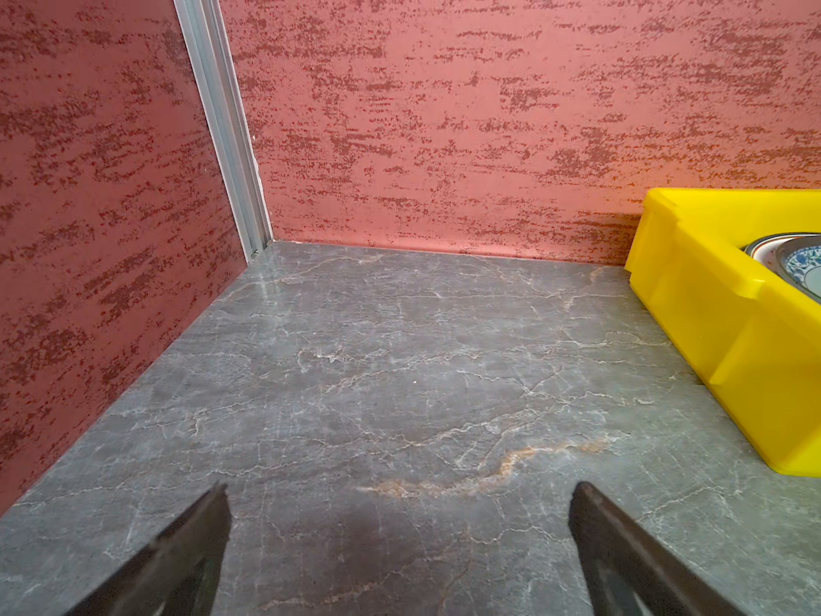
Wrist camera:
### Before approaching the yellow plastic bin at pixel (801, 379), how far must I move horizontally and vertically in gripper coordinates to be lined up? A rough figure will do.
0.23 meters to the right, then 0.04 meters down.

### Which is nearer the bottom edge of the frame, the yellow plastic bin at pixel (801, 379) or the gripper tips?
The gripper tips.

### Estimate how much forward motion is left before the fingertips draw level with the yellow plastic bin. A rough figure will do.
0.10 meters.

